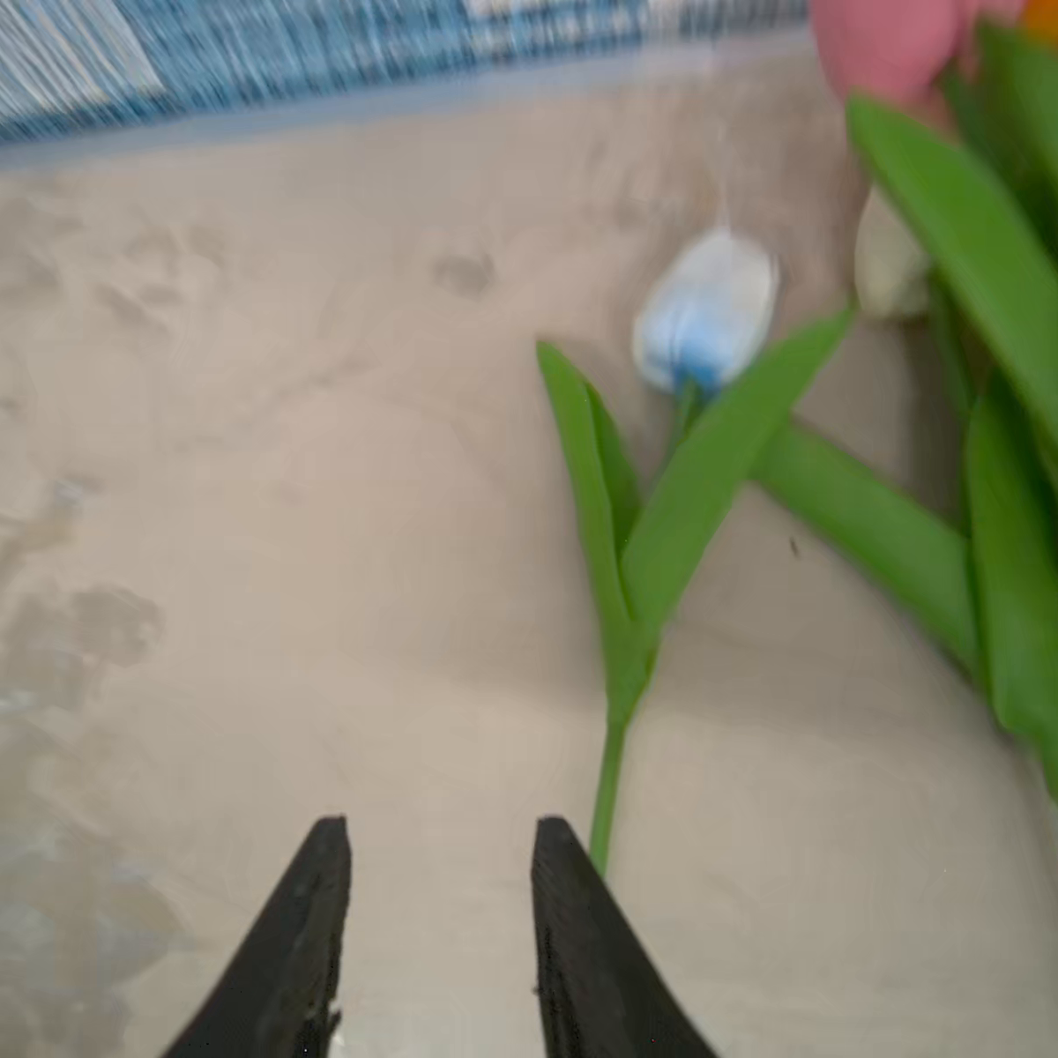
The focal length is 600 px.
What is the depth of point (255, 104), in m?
0.274
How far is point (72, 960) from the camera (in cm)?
17.6
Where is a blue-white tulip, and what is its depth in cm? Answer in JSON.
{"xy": [702, 311], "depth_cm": 15.6}
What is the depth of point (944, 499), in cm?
16.1
